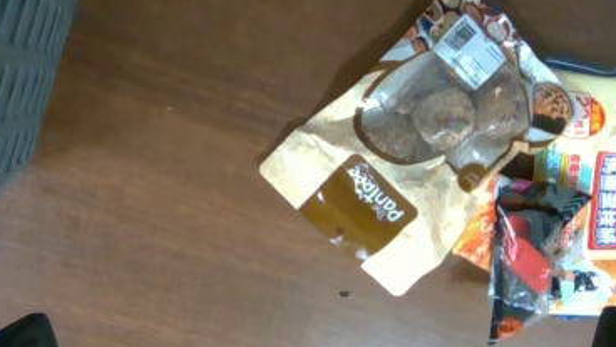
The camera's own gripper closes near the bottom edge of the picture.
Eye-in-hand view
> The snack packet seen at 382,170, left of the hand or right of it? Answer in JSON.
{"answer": "right"}
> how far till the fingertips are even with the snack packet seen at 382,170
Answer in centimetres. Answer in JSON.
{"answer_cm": 29.6}
